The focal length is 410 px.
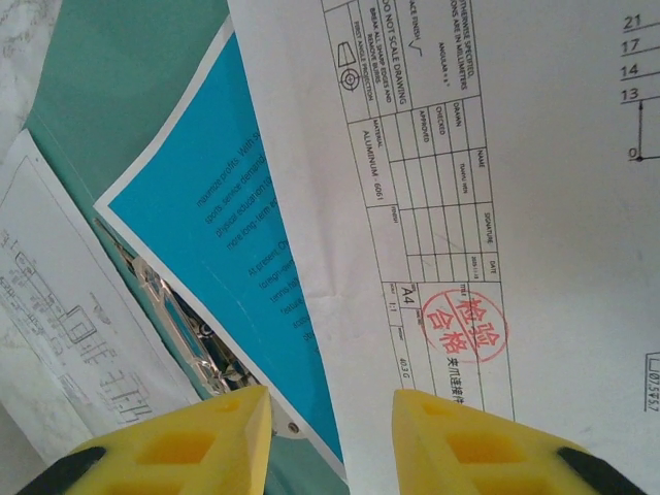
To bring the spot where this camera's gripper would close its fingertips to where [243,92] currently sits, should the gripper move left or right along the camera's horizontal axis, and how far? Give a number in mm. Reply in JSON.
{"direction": "left", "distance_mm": 28}

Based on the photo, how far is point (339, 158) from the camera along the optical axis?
12.1cm

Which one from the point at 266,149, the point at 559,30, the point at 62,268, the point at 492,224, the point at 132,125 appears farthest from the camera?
the point at 62,268

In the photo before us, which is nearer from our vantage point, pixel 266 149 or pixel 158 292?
pixel 266 149

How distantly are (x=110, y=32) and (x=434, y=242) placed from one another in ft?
0.46

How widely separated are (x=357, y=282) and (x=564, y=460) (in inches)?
3.25

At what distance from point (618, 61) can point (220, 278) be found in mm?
147

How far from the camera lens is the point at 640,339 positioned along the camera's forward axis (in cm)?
9.7

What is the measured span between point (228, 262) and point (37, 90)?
5.10 inches

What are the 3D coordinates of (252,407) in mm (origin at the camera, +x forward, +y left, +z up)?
(79, 15, -30)

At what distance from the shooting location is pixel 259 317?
16.9cm

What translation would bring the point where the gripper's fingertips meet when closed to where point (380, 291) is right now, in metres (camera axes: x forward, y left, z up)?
(0.039, -0.016, 0.023)

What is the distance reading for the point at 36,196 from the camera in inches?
9.19

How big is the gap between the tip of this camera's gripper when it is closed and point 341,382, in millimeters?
68

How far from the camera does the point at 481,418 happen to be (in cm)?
7.4

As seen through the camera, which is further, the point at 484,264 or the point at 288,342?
the point at 288,342

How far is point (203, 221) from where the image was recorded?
0.532 feet

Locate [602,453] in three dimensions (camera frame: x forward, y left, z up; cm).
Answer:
(11.5, -7.8, -5.8)

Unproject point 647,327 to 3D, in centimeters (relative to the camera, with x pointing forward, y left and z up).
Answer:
(9.6, -7.6, -1.8)

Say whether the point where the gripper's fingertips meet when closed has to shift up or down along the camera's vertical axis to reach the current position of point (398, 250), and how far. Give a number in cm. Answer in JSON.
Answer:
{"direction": "up", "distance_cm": 3.6}

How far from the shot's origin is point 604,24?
0.261ft

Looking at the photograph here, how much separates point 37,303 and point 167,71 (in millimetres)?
250

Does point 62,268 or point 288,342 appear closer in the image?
point 288,342

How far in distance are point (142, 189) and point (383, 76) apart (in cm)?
11.9

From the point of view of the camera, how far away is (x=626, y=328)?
0.10 meters

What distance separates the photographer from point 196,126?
144 mm

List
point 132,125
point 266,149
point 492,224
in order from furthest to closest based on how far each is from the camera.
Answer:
point 132,125 → point 266,149 → point 492,224
